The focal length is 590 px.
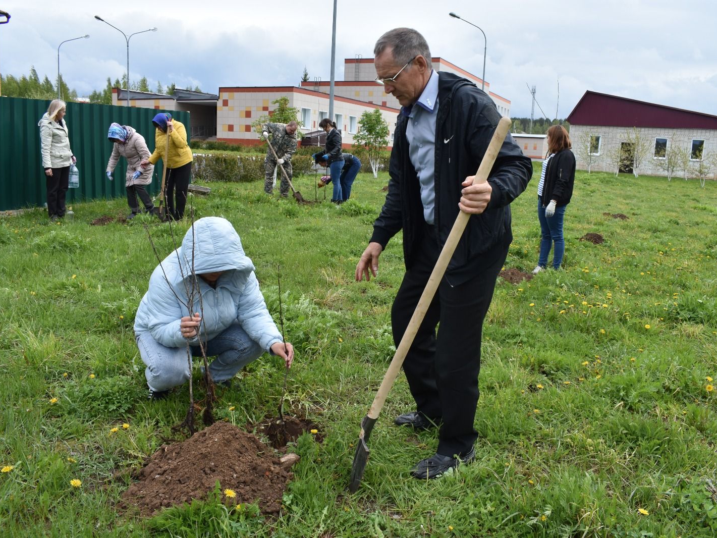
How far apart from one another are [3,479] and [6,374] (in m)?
1.21

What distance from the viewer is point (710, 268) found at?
7797 millimetres

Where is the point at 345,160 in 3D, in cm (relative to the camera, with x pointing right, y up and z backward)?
(-28, 239, -1297)

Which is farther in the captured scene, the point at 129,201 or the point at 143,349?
the point at 129,201

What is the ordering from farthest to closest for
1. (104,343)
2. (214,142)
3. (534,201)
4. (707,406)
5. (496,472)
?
(214,142) → (534,201) → (104,343) → (707,406) → (496,472)

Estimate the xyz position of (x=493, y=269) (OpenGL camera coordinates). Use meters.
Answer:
(0.64, 0.00, -2.77)

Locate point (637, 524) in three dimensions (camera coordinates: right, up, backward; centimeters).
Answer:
(118, -108, -247)

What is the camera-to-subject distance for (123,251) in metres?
6.99

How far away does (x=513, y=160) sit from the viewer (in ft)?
8.60

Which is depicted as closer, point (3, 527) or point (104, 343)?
point (3, 527)

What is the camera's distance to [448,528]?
2521 millimetres

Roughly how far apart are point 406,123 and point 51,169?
8084mm

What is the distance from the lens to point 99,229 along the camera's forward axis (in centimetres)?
856

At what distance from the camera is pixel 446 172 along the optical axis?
2.68 metres

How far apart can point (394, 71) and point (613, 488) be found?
2.22 meters

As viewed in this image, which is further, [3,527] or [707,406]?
[707,406]

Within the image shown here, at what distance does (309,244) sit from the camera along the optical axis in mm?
8147

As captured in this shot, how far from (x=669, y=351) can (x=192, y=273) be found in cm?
347

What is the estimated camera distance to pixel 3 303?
4955mm

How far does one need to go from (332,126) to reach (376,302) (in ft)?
26.2

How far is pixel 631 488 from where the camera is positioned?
9.05 ft

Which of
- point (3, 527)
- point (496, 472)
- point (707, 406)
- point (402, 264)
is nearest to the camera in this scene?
point (3, 527)

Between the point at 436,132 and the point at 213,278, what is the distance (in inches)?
58.3
